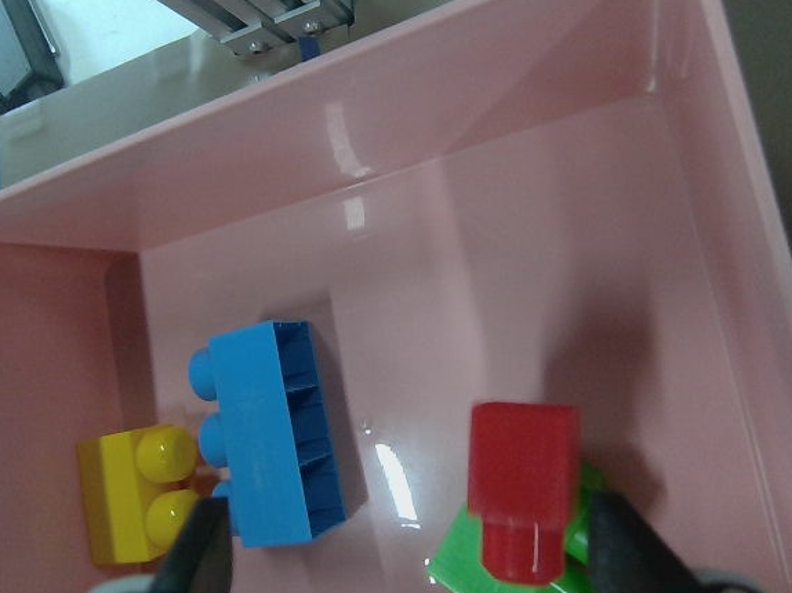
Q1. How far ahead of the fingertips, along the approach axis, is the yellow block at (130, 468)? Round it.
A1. 15 cm.

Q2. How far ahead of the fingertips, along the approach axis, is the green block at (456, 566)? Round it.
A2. 8 cm.

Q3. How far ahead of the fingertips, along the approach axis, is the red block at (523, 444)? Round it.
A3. 5 cm.

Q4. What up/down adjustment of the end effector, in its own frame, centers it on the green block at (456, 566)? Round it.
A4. Down 6 cm.

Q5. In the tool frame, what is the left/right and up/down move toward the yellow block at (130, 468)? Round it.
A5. Left 13 cm / down 5 cm.

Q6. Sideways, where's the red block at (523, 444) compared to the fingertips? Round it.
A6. Right 4 cm.

